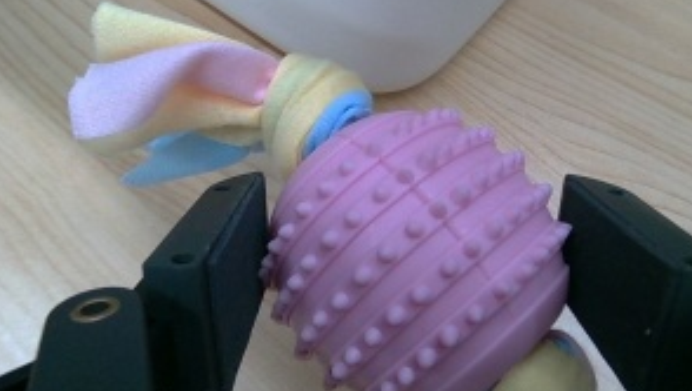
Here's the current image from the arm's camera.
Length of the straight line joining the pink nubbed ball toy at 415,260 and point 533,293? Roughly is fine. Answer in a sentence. From the pink nubbed ball toy at 415,260 to point 533,293 it is 2 cm.
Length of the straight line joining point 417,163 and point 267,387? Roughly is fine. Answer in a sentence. From point 417,163 to point 267,387 it is 10 cm.
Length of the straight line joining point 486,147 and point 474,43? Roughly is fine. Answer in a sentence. From point 486,147 to point 474,43 it is 14 cm.
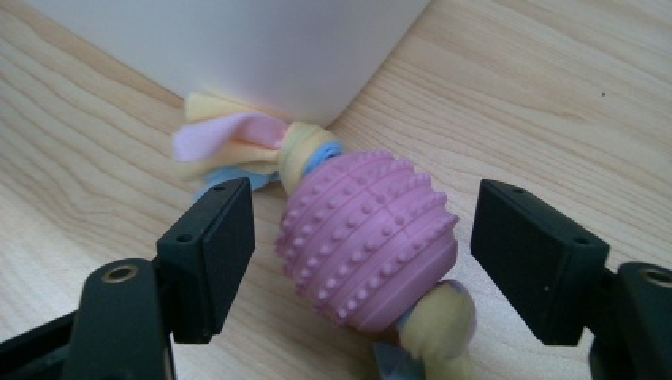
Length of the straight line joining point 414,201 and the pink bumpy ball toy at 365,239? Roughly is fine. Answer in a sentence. From point 414,201 to the pink bumpy ball toy at 365,239 it is 2 cm.
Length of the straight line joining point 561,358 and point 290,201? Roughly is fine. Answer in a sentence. From point 561,358 to point 290,201 it is 12 cm.
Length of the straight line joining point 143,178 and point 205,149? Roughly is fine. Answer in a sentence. From point 143,178 to point 205,149 it is 6 cm.
